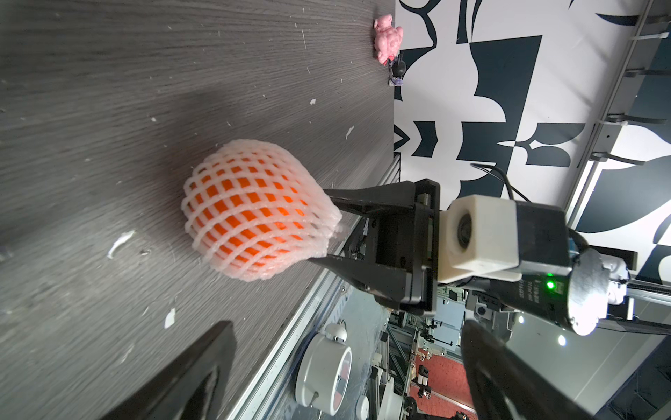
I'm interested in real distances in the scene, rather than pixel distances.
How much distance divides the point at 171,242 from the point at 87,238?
40 mm

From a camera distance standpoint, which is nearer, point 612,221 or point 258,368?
point 258,368

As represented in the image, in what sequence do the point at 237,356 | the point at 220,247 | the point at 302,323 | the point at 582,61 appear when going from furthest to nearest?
the point at 582,61 → the point at 302,323 → the point at 237,356 → the point at 220,247

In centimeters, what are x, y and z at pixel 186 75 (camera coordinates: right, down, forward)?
(-9.5, -7.3, 14.4)

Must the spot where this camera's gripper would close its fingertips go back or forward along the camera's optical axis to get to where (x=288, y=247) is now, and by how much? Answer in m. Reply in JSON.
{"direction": "forward", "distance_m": 0.043}

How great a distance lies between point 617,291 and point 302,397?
0.321 metres

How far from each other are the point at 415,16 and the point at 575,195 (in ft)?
1.793

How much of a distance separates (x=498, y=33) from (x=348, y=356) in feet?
2.170

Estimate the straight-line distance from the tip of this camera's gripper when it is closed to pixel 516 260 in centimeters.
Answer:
8.0

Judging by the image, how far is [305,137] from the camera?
26.9 centimetres

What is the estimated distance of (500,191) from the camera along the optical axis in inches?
25.22

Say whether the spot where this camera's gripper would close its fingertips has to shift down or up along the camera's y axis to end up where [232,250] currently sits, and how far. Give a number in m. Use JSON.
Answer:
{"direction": "up", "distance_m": 0.026}

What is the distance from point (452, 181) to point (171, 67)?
693 mm

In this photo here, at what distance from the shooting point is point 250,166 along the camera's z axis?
13.4 centimetres

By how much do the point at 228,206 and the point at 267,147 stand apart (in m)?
0.044

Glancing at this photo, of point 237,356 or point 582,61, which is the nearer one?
point 237,356

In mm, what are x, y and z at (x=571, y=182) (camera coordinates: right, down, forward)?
(557, -44, 565)

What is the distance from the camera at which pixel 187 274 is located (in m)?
0.162

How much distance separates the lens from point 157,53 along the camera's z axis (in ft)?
0.423

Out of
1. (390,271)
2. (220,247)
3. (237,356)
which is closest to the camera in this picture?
(220,247)

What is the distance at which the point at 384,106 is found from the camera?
1.738 ft

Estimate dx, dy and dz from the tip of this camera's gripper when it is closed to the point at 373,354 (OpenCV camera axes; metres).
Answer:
(0.101, 0.397, 0.641)

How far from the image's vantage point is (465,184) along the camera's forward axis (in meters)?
0.673

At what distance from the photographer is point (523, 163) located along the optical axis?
1.941ft

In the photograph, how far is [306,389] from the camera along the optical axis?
0.292 m

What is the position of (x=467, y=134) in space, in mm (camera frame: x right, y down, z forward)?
(331, -165, 616)

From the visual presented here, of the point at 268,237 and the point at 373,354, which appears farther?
the point at 373,354
